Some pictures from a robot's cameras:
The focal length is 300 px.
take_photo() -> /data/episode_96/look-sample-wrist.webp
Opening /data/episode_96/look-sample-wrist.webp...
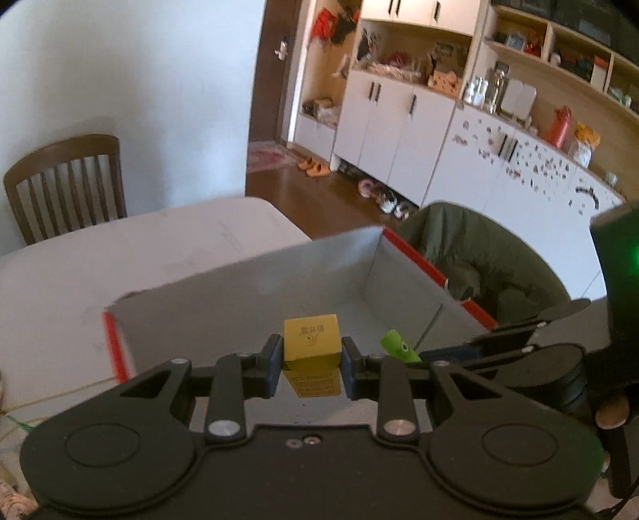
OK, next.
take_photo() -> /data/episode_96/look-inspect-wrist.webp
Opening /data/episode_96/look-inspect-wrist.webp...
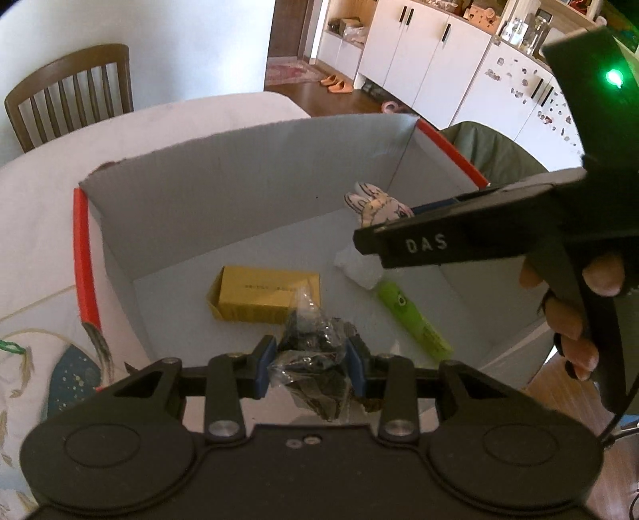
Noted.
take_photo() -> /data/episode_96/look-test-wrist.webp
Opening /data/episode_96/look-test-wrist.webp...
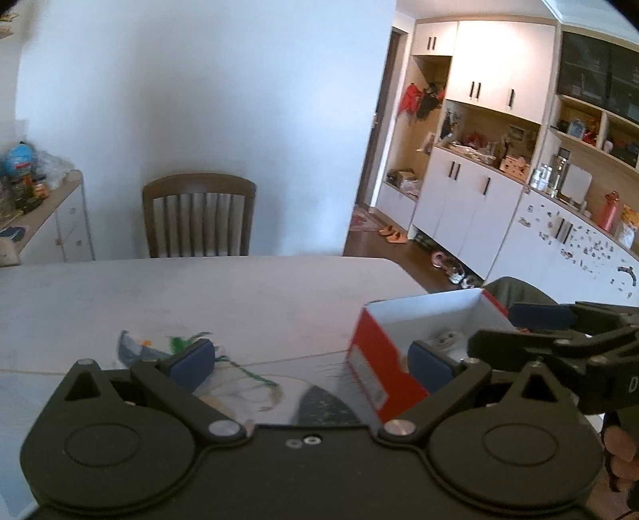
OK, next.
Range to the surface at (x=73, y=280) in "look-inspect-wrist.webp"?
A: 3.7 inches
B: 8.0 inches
B
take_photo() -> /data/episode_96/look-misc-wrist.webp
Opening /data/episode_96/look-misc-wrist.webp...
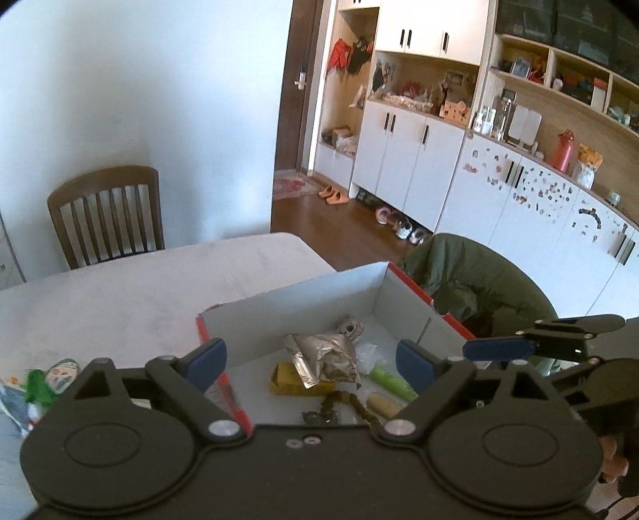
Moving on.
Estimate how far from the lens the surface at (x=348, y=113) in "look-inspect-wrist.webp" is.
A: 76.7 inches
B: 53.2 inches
A
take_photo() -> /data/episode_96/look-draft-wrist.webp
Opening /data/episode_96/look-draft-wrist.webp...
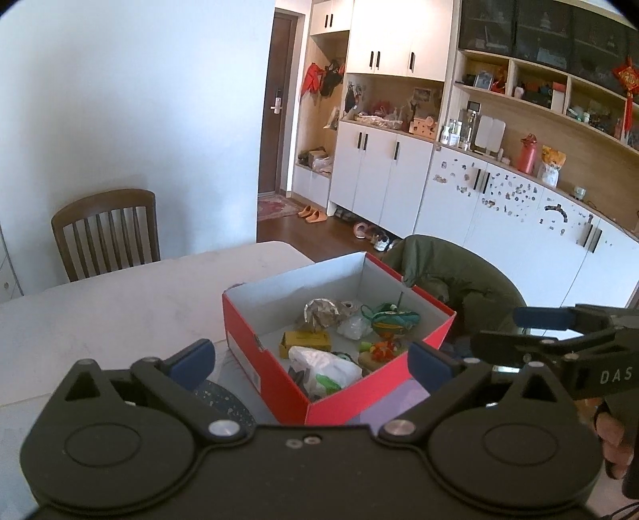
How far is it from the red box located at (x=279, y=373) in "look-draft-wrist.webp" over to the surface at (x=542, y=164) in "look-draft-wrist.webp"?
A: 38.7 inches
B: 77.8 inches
B
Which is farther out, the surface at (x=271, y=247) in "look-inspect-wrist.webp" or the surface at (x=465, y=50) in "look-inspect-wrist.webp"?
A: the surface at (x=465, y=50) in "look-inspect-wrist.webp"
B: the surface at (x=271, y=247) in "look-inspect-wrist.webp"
A
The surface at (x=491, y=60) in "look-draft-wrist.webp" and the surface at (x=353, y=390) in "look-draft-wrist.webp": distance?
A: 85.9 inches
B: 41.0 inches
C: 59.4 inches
A
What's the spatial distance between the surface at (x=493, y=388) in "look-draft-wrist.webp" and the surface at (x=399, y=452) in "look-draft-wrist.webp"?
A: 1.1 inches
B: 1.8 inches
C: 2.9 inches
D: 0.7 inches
B
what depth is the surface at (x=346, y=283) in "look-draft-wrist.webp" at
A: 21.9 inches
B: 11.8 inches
A
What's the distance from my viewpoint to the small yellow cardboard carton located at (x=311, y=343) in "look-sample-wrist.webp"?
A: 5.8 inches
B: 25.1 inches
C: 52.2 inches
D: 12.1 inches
A
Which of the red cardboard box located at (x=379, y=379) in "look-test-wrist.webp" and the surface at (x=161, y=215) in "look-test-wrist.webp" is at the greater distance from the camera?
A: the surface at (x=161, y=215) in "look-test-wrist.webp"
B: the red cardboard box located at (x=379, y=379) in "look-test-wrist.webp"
A
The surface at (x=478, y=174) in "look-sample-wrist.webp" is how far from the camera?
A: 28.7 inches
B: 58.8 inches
B
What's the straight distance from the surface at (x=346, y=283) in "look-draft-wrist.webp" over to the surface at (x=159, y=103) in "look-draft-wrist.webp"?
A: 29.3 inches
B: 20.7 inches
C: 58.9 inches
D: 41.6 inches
D
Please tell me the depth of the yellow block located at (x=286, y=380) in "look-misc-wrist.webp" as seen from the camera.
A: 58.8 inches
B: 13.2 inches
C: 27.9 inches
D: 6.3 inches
B
